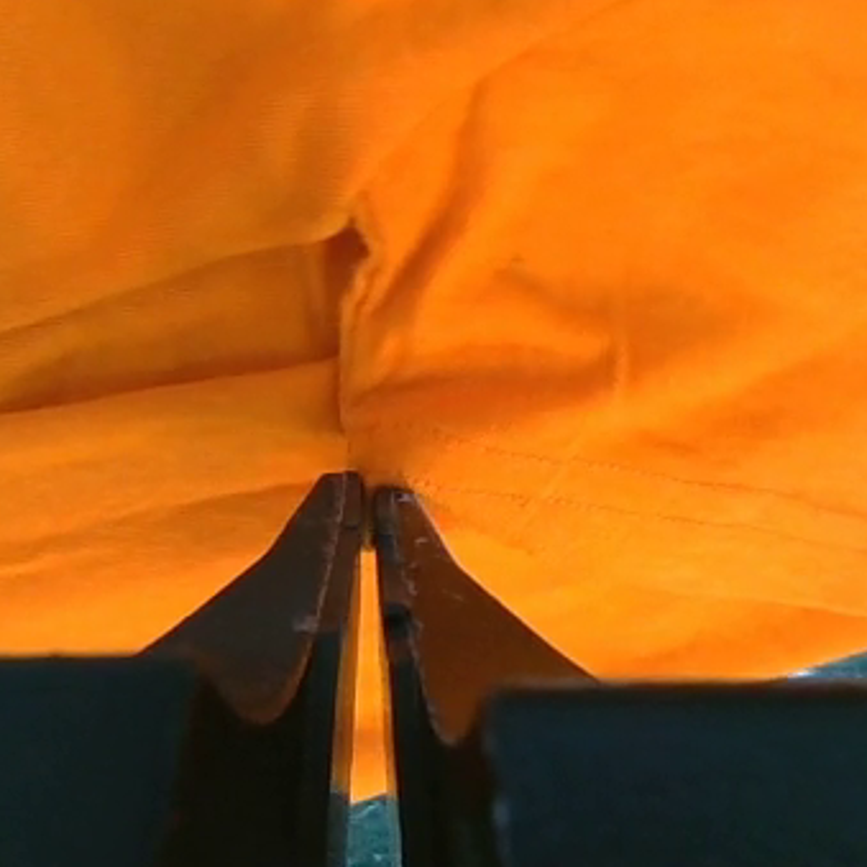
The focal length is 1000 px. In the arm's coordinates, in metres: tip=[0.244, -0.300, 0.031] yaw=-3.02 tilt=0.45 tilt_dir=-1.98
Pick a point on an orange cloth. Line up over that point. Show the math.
Orange cloth: pixel (661, 159)
Where the gripper would land: (369, 509)
Error right in the picture ~ 0.044 m
Error up in the picture ~ 0.049 m
Picture right, in the arm's axes = (cos(yaw), sin(yaw)) = (cos(-3.02), sin(-3.02)) = (-0.993, -0.121)
Picture up, in the arm's axes = (-sin(yaw), cos(yaw)) = (0.121, -0.993)
Move = error right * picture right + error up * picture up = 0.044 * (-0.993, -0.121) + 0.049 * (0.121, -0.993) = (-0.038, -0.054) m
Goal = tip + move = (0.244, -0.300) + (-0.038, -0.054) = (0.206, -0.354) m
Length of the move = sqrt((-0.038)**2 + (-0.054)**2) = 0.066 m
Lined up before moving (within 0.02 m)? 0.066 >= 0.02, so no
